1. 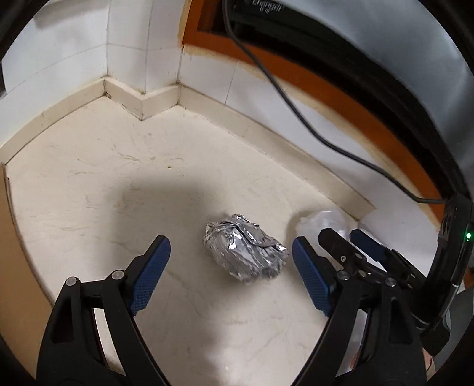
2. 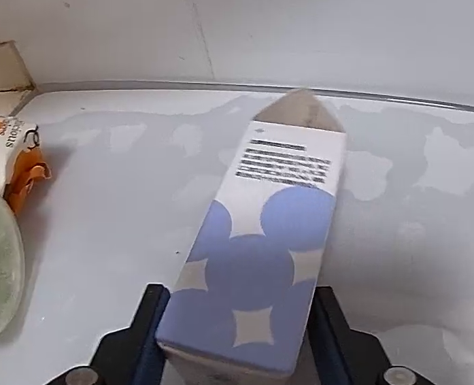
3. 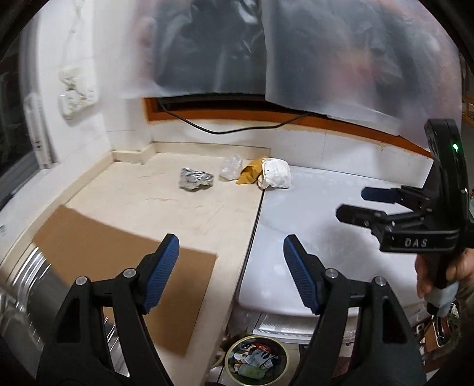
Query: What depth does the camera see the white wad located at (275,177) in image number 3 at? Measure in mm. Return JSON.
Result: {"answer_mm": 391}
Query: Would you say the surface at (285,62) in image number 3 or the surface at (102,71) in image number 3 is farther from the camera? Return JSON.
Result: {"answer": "surface at (102,71) in image number 3"}
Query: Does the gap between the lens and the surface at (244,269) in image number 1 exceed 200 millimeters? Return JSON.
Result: {"answer": false}
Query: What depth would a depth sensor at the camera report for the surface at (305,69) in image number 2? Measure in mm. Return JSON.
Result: {"answer_mm": 210}
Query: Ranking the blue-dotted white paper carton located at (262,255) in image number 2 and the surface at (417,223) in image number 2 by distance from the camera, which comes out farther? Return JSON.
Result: {"answer": "surface at (417,223) in image number 2"}
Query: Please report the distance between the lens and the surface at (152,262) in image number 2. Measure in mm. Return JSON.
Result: {"answer_mm": 166}
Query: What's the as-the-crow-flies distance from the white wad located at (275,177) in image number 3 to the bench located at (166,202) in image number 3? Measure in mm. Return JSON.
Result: {"answer_mm": 247}
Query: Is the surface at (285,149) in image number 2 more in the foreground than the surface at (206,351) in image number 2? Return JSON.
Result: {"answer": false}
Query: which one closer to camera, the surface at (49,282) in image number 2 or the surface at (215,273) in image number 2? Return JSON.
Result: {"answer": "surface at (215,273) in image number 2"}
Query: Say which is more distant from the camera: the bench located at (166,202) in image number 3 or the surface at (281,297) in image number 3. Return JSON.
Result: {"answer": "bench located at (166,202) in image number 3"}
